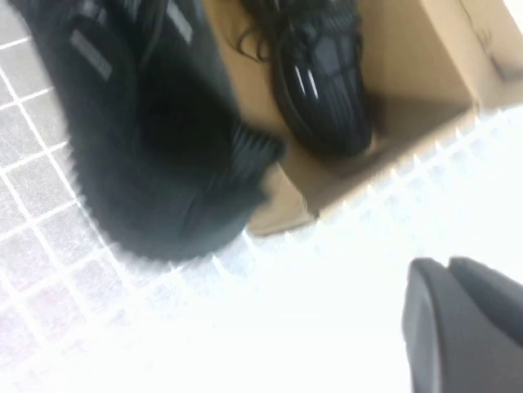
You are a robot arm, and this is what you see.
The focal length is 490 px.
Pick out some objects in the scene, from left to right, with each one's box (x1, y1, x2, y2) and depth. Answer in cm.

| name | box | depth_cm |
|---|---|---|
| cardboard box | [205, 0, 523, 235] | 45.4 |
| black shoe | [237, 0, 371, 156] | 45.2 |

